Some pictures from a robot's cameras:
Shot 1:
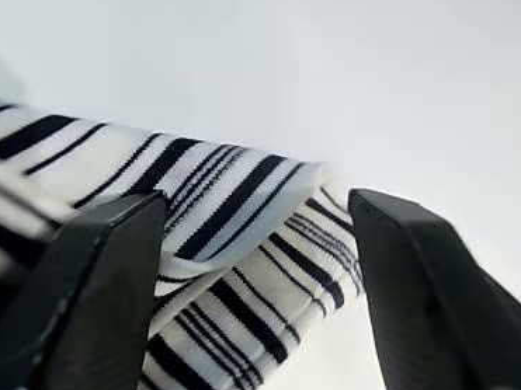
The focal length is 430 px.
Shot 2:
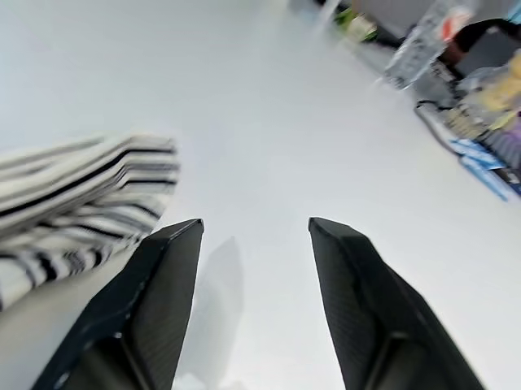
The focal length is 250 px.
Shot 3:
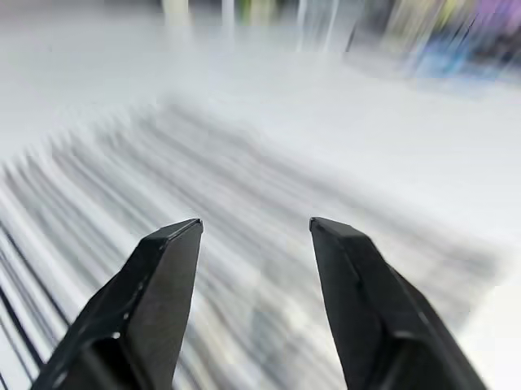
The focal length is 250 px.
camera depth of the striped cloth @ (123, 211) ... 195 mm.
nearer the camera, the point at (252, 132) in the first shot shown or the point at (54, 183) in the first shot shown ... The point at (54, 183) in the first shot shown.
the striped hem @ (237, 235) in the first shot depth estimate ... 117 mm.
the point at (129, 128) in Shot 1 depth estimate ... 113 mm.
